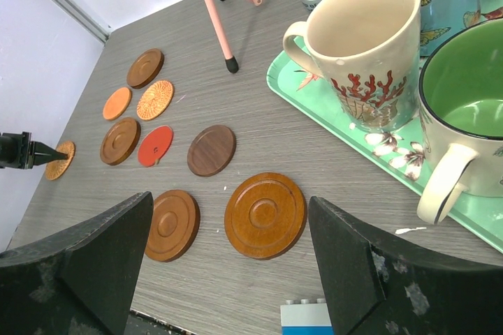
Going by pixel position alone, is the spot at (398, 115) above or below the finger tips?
above
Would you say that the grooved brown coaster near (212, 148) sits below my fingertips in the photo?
no
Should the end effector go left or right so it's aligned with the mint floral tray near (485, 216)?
right
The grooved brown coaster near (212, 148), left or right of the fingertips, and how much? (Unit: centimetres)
left 3.1
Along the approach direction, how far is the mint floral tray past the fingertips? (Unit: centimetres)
5.3
